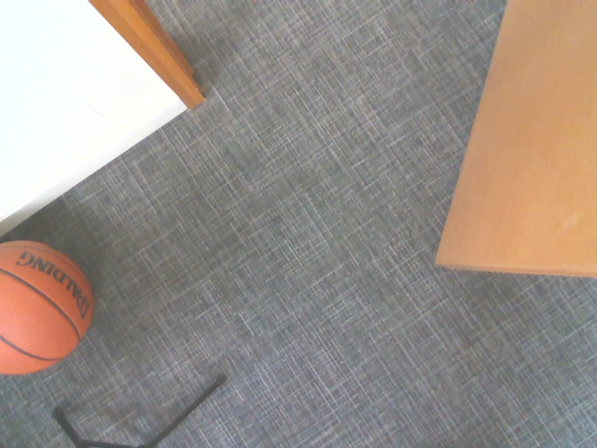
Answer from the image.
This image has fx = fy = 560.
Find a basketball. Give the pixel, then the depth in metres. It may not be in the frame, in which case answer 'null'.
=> (42, 308), 0.861 meters
